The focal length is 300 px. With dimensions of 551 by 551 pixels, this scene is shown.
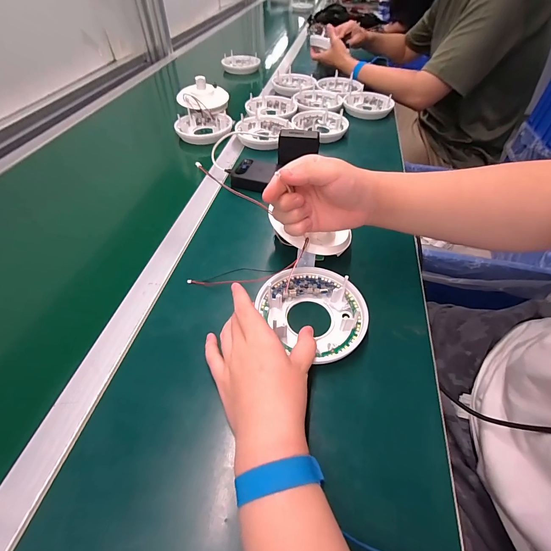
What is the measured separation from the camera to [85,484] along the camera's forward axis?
0.867ft

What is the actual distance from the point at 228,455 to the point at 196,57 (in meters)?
1.449

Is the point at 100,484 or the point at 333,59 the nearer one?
the point at 100,484

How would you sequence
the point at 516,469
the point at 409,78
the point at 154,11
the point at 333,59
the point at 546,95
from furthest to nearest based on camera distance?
1. the point at 546,95
2. the point at 154,11
3. the point at 333,59
4. the point at 409,78
5. the point at 516,469

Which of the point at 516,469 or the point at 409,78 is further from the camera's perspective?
the point at 409,78

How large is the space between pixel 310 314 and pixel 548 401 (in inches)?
10.09

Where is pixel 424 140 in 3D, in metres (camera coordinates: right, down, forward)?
(0.495, -0.447, 1.011)

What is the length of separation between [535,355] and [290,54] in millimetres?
1430

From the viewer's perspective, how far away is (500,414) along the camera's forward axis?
358mm

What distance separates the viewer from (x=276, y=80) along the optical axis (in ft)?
2.944

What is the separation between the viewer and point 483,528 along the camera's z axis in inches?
13.42

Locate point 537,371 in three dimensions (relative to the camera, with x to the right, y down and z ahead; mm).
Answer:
(275, 101, 319)

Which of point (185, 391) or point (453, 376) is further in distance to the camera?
point (453, 376)

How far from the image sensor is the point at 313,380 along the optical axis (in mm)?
333

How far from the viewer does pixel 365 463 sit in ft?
0.938

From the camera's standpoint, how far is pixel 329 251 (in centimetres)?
41.0

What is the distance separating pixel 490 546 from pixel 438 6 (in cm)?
134.3

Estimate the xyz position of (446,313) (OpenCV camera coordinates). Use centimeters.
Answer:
(29.2, 6.4, 52.1)

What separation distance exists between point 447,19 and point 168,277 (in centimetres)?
108.6

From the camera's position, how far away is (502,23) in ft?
2.299

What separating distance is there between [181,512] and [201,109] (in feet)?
2.460

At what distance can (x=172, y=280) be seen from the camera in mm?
417

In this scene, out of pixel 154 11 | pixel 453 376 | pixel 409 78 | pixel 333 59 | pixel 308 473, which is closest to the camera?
pixel 308 473
